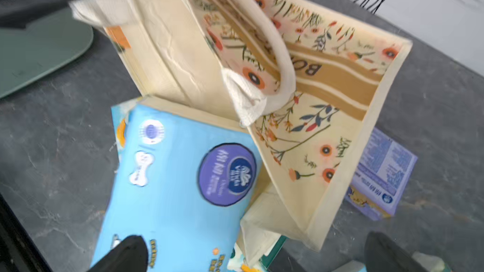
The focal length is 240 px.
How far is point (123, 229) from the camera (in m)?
0.167
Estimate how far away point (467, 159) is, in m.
0.399
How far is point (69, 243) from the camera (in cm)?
33.8
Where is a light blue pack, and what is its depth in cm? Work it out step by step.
Location: (190, 163)
Edges: (113, 186), (239, 228)
Size in the image = sqrt((239 - 113)^2 + (228 - 186)^2) = 133 px
Real size ≈ 9.7 cm
Distance from the camera = focal length * real size / size in the image = 240 * 9.7 / 133 = 17.5 cm
